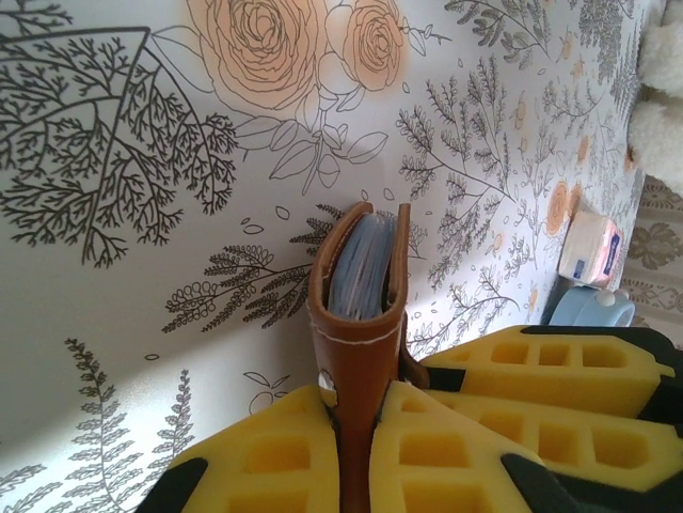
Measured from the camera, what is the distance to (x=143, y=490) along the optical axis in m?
0.103

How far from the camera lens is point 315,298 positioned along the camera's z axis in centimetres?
7.5

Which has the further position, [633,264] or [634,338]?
[633,264]

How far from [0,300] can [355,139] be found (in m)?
0.098

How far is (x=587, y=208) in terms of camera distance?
357 millimetres

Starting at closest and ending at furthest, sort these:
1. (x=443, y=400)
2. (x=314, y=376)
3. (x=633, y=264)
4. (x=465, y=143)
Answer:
(x=443, y=400), (x=314, y=376), (x=465, y=143), (x=633, y=264)

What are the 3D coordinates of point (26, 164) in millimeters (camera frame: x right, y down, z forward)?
(-56, -16, 72)

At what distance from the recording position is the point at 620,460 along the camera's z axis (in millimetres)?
89

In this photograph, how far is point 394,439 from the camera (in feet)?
0.222

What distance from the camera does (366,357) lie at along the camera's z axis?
67 millimetres

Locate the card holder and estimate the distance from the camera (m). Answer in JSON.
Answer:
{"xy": [358, 310], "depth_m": 0.085}

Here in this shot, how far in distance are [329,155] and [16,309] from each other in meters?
0.084

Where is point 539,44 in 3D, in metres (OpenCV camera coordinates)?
(0.101, -0.111, 0.215)

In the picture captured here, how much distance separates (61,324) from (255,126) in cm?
6.1

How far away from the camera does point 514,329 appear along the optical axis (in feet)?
0.434

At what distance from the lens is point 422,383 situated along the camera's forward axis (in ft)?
0.395

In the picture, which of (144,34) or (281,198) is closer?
(144,34)

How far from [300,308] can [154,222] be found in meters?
0.053
